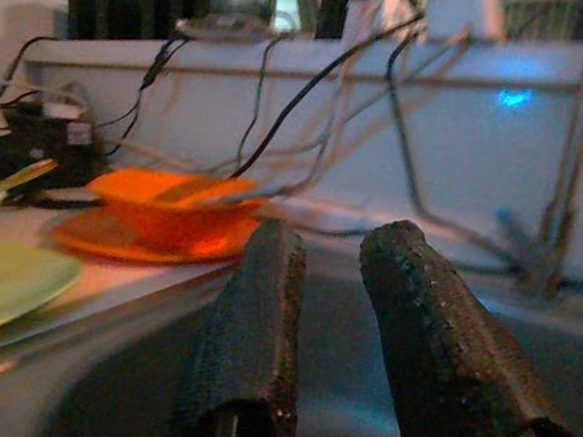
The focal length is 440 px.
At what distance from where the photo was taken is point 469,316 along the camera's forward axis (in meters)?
0.066

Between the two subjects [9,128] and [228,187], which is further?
[9,128]

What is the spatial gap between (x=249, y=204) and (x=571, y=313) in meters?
0.300

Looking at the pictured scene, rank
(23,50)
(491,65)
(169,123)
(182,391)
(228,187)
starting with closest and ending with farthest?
1. (182,391)
2. (491,65)
3. (228,187)
4. (169,123)
5. (23,50)

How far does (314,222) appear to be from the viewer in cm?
54.8

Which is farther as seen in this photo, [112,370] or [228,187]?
[228,187]

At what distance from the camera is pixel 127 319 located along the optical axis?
0.293 meters

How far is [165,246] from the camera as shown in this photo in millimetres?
427

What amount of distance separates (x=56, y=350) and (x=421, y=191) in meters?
0.372

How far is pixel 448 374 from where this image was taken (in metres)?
0.061

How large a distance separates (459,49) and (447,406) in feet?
1.453

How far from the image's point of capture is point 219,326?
0.217ft

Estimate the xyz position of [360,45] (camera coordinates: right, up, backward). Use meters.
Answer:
(0.075, 0.188, -0.472)

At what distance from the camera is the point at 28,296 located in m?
0.277

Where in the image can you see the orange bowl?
(177, 203)

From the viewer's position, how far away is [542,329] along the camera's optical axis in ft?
1.196

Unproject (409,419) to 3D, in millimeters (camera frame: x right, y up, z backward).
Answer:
(19, -32, -70)

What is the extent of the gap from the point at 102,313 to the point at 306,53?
0.370 meters
